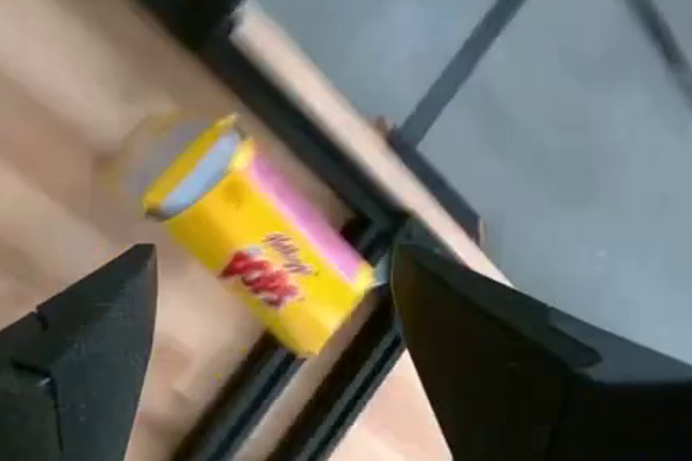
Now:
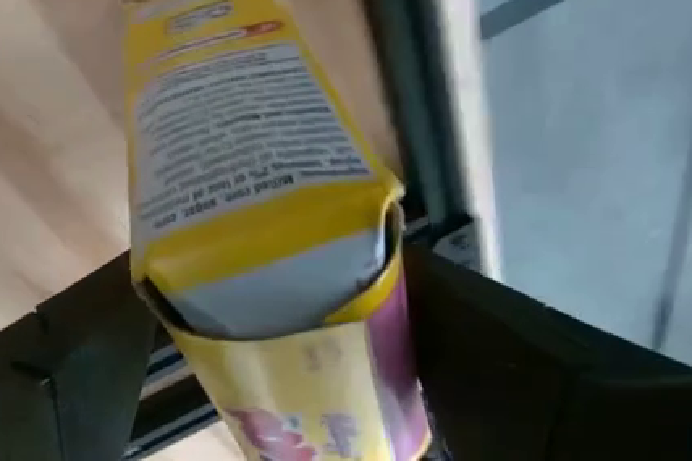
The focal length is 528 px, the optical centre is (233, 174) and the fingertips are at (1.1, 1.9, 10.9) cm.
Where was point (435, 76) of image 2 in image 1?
[321, 129]
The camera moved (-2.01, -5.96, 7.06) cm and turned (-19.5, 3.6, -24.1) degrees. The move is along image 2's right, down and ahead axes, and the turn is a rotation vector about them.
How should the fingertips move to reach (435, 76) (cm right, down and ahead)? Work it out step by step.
Same point in image 1: (321, 129)
Lens distortion: small
With the camera's turn undone = (321, 129) rotated by (19.5, -3.6, 24.1) degrees = (344, -20)
Shift in y = -20 - 76 = -96 px
Pixels from centre = -20 - 174 = -194 px
Depth = (focal length · move down - pixels from centre · move ahead) / shift = (528 · (-5.96) - (-194) · 7.06) / (-96) = (-3146.88 - (-1369.64)) / (-96) = -1777.24 / (-96) = 18.5 cm
Right of the camera = (x - centre x) · depth / focal length = (435 - 233) · 18.5 / 528 = 7.1 cm
Down from the camera = (y - centre y) · depth / focal length = (76 - 174) · 18.5 / 528 = -3.4 cm
Offset = (right, down, depth) - fingertips = (7.1, -3.4, 18.5) - (1.1, 1.9, 10.9) = (6.0, -5.3, 7.6) cm
Would the fingertips close on that exact spot? no
